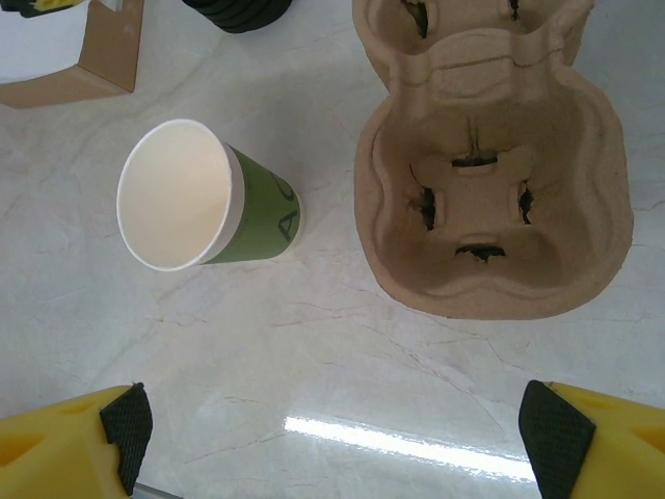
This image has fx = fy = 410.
- Compute the depth of the spot at (x=468, y=469) in camera coordinates.
- Depth: 25.8 cm.
- Please report the distance between the lens and the brown pulp cup carrier @ (x=488, y=208).
- The depth is 20.6 cm.
- So how far away from us is the spot at (x=656, y=282) in this picture?
- It's about 22.4 cm away.
- Can you measure the spot at (x=514, y=143) to the brown pulp cup carrier @ (x=488, y=208)?
- They're about 3.4 cm apart.
- The spot at (x=514, y=143) — depth?
- The spot at (x=514, y=143) sits about 20.1 cm away.
- Estimate the distance between the camera and the spot at (x=71, y=183).
- Depth: 44.1 cm.
- What distance separates the spot at (x=71, y=183) from the spot at (x=77, y=18)?
- approx 16.5 cm
